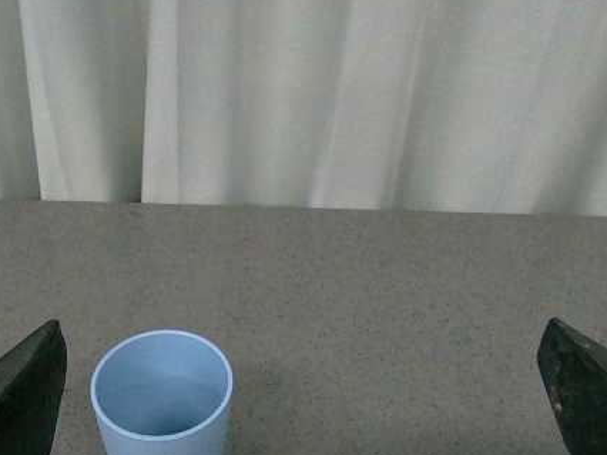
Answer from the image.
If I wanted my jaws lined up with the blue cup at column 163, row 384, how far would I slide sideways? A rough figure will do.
left 6 centimeters
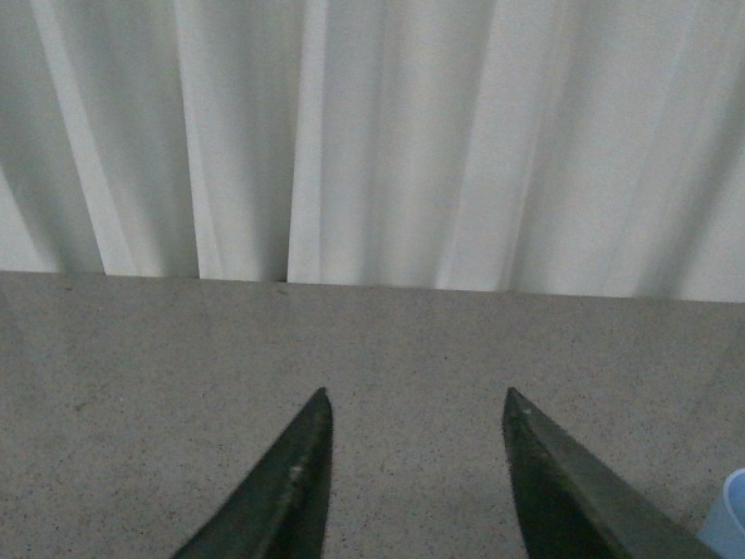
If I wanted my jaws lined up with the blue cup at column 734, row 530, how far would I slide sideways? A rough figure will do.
right 21 centimeters
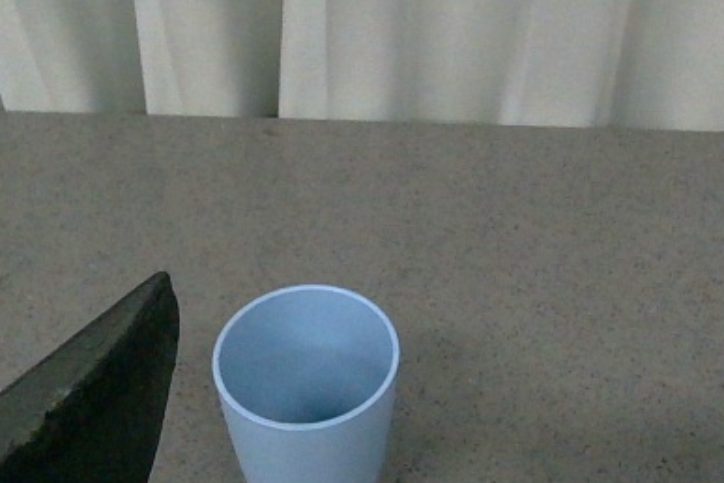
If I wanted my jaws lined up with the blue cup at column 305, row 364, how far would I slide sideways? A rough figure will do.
left 6 centimeters
